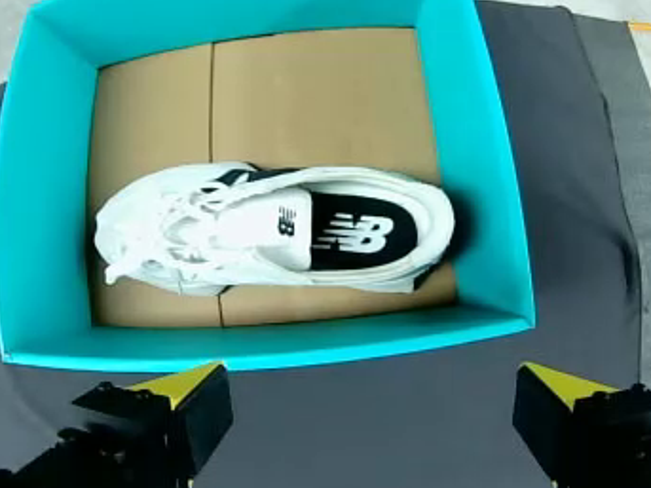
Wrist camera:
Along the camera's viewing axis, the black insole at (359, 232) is 30 centimeters out.
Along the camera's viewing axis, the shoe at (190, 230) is 26 centimeters out.
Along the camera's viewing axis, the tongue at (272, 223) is 26 centimeters out.
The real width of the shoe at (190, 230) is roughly 7 centimeters.
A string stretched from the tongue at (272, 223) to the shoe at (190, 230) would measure 6 centimeters.
